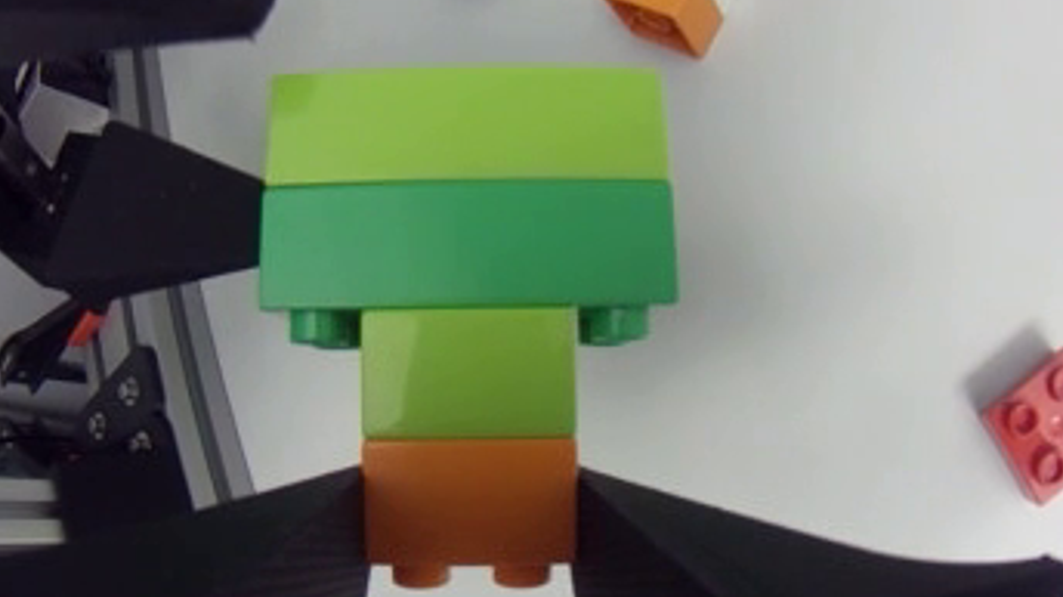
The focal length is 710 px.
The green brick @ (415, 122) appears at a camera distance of 10 cm.
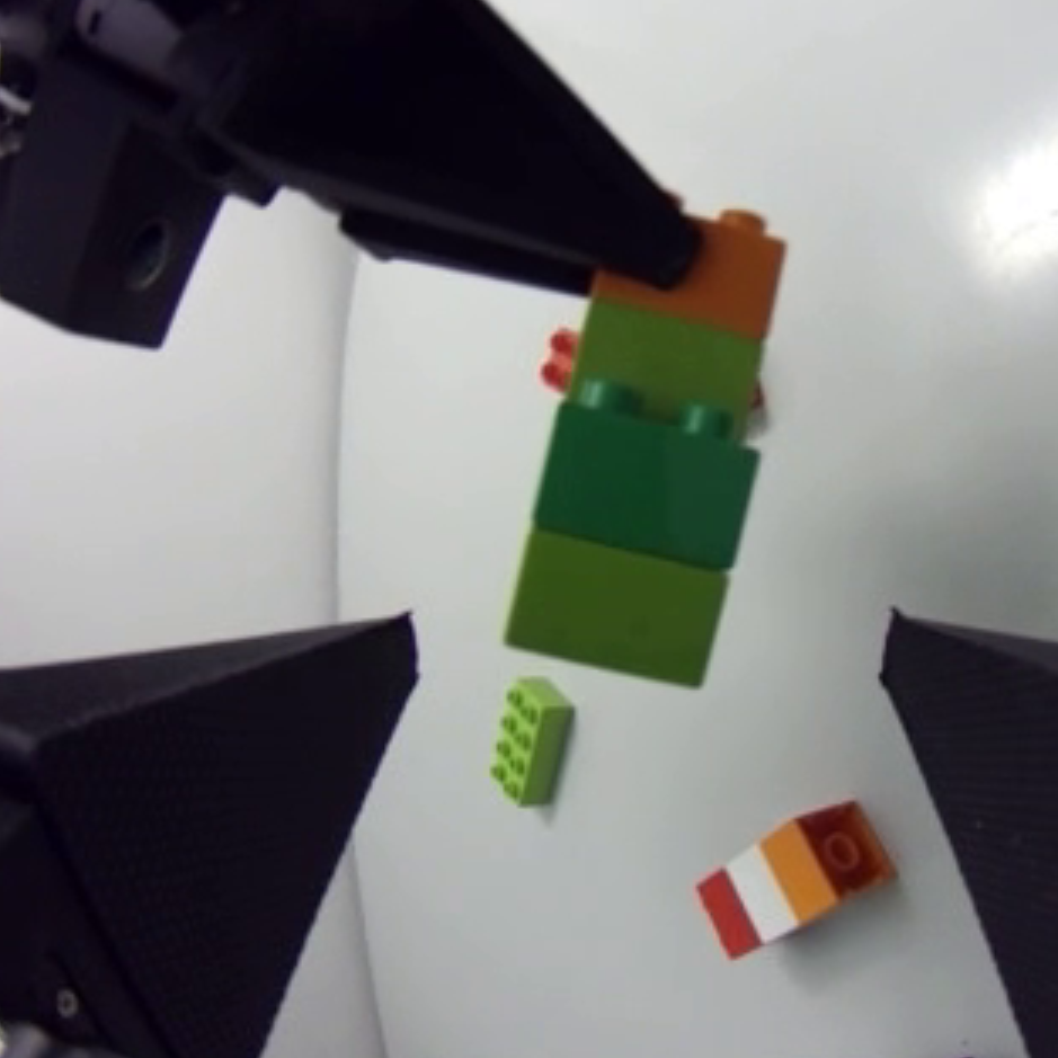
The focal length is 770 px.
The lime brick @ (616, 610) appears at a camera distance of 11 cm.
